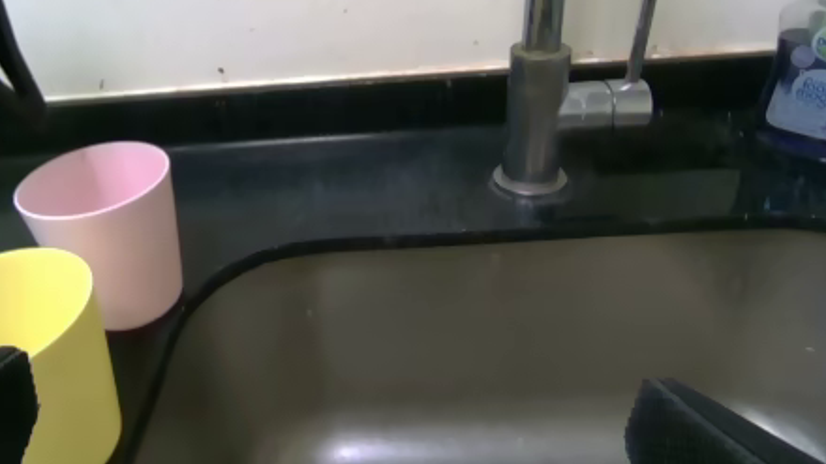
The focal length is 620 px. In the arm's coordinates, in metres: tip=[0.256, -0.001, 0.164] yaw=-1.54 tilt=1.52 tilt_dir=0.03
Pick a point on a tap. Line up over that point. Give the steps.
Tap: at (543, 6)
Where the gripper would land: below the picture
Offset right in the picture ≈ 0.117 m
Offset up in the picture ≈ 0.303 m
Picture right, in the arm's axes = (cos(yaw), sin(yaw)) = (cos(-1.54), sin(-1.54)) = (0.031, -1.000)
Picture up, in the arm's axes = (-sin(yaw), cos(yaw)) = (1.000, 0.031)
Move = offset right * picture right + offset up * picture up = 0.117 * (0.031, -1.000) + 0.303 * (1.000, 0.031) = (0.307, -0.108) m
New position = tip + move = (0.256, -0.001) + (0.307, -0.108) = (0.563, -0.109) m
Length of the move = sqrt(0.307^2 + (-0.108)^2) = 0.325 m
Lined up already (within 0.02 m)? 0.325 >= 0.02, so no
